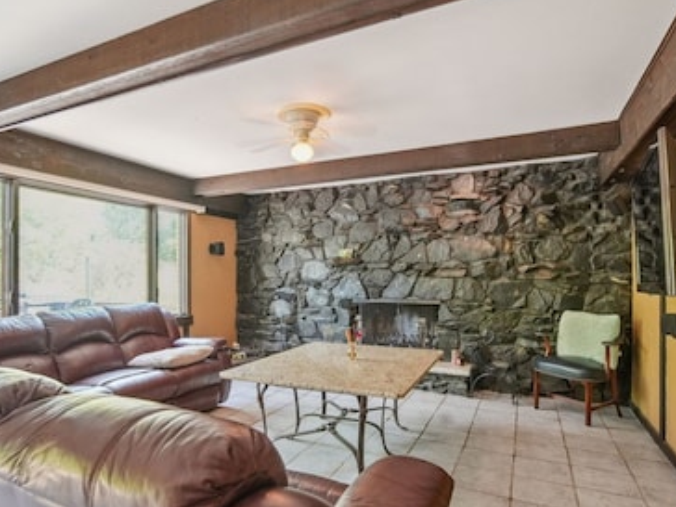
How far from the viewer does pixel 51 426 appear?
0.82 m

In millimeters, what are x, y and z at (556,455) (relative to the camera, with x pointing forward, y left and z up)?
(2939, -1446, -1367)

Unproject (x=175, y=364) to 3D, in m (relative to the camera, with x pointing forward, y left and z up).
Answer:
(3.27, 1.30, -0.88)

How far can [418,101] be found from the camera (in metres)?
2.89

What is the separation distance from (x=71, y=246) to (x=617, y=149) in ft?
15.4

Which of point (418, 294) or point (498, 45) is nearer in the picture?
point (498, 45)

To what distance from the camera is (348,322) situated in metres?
5.15

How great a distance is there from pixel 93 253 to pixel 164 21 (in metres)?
3.01

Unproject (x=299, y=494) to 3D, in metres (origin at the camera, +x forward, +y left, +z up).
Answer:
(0.66, 0.06, -0.38)

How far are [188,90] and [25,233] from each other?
211 cm

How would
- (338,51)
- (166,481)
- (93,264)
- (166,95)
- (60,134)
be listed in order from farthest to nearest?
(93,264) → (60,134) → (166,95) → (338,51) → (166,481)

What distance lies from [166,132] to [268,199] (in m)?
2.39

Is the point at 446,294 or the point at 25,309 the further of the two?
the point at 446,294

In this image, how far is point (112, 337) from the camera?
352cm

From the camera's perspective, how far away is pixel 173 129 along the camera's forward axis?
3323mm

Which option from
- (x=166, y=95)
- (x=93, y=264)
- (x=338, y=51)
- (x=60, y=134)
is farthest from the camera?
(x=93, y=264)

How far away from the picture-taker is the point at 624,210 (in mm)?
4061

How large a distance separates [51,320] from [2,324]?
0.34 meters

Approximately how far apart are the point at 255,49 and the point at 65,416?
1533 mm

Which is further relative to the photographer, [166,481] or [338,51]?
[338,51]

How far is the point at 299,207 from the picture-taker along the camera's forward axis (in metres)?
5.51

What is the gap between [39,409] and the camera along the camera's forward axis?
2.95 feet

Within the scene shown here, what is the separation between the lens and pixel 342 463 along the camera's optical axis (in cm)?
272
